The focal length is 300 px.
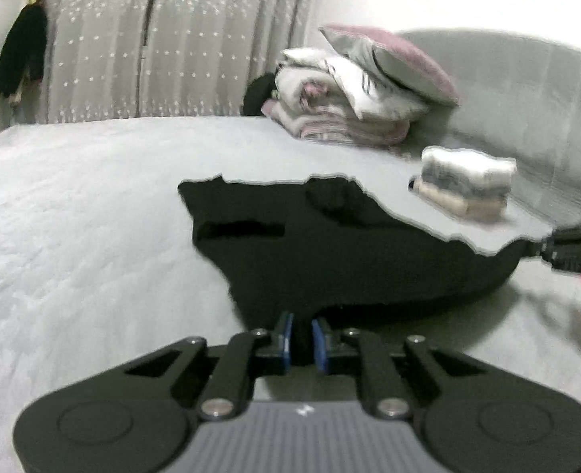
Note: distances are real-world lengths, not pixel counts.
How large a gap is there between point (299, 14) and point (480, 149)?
88.88 inches

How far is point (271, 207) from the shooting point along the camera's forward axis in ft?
1.437

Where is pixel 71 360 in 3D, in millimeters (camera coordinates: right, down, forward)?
(-165, 89, 162)

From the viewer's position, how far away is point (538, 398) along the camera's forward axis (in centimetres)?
4.5

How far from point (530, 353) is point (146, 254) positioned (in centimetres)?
43.2

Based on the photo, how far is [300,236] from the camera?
1.185ft

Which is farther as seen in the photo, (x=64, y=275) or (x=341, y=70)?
(x=341, y=70)

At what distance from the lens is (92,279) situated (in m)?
0.244

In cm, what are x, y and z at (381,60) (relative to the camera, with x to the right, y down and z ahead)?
(30.4, -61.1, 86.5)

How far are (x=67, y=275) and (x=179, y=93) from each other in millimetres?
2405

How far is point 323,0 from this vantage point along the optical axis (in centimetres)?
206.9

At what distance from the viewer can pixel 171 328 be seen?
21.5 centimetres

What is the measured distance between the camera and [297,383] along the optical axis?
187 millimetres

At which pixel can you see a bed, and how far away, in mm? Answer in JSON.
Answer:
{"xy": [78, 234], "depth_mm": 309}

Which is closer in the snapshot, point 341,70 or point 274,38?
point 341,70

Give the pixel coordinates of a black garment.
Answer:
[338,253]

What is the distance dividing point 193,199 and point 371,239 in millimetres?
258

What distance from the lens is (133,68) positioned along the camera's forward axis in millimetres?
1921

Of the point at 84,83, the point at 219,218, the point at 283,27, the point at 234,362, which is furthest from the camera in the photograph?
the point at 283,27
